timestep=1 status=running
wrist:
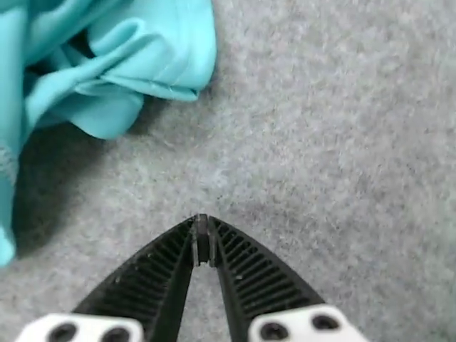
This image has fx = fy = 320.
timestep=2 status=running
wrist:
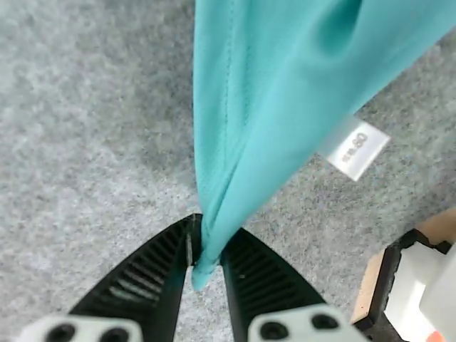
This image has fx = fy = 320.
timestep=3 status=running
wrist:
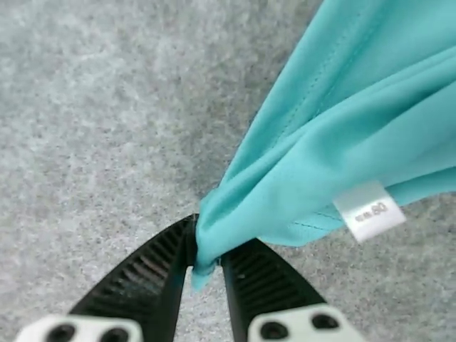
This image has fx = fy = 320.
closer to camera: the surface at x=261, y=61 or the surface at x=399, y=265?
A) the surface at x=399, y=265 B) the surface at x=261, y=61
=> B) the surface at x=261, y=61
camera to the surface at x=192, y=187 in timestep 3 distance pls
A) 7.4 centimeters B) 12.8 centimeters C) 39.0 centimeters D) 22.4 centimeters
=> B) 12.8 centimeters
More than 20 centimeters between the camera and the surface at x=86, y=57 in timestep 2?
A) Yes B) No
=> B) No
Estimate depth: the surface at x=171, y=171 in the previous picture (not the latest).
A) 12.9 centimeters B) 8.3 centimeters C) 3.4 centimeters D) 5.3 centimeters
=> A) 12.9 centimeters
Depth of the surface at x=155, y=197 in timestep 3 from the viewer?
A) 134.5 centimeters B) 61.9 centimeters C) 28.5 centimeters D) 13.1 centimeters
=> D) 13.1 centimeters
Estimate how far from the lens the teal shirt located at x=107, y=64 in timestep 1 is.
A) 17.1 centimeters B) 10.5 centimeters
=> B) 10.5 centimeters
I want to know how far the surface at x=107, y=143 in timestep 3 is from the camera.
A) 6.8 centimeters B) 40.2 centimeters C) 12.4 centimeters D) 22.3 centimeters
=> C) 12.4 centimeters
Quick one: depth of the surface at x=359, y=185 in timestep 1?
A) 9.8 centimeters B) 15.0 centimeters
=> B) 15.0 centimeters
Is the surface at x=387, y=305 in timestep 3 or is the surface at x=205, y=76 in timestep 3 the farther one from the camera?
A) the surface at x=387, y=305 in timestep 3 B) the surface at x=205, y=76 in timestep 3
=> A) the surface at x=387, y=305 in timestep 3
